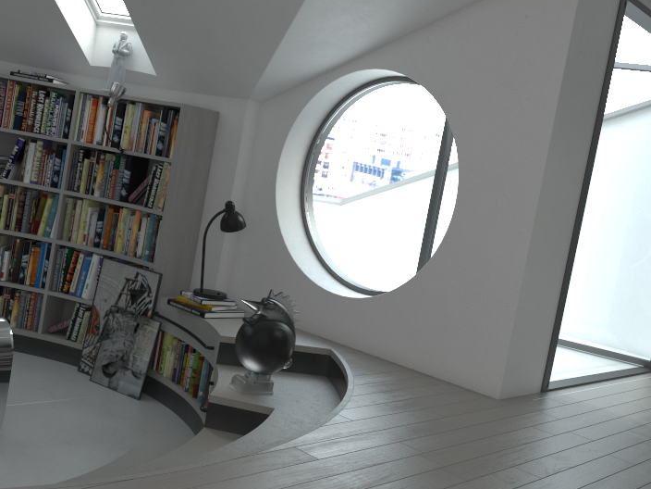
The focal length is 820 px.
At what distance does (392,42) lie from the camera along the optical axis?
5.14 meters

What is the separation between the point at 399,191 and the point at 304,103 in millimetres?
19800

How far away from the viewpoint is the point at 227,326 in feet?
17.0

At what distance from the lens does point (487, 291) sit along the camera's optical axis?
4623 millimetres

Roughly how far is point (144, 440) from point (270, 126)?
7.56 feet

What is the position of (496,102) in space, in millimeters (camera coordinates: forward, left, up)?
(4653, -966, 805)

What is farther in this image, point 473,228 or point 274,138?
point 274,138

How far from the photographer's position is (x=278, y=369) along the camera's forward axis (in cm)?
440

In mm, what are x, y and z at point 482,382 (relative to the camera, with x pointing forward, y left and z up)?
(4617, -877, -769)

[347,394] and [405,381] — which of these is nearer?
[347,394]

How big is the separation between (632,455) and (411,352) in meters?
1.42

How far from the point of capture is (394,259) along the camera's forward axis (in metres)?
25.2

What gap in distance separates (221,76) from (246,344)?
7.21 ft

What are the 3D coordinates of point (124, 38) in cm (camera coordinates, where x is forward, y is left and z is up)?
(606, 150, 153)

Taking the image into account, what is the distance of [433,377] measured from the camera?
480 centimetres

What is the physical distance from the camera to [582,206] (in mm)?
4867

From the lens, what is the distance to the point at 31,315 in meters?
6.24

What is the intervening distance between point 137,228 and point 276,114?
4.35ft

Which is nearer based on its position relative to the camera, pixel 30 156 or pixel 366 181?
pixel 30 156

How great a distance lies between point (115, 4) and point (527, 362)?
660 inches

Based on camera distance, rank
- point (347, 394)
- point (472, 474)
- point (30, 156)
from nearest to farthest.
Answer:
point (472, 474), point (347, 394), point (30, 156)

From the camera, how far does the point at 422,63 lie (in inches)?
197

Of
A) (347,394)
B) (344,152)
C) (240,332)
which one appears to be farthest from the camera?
(344,152)
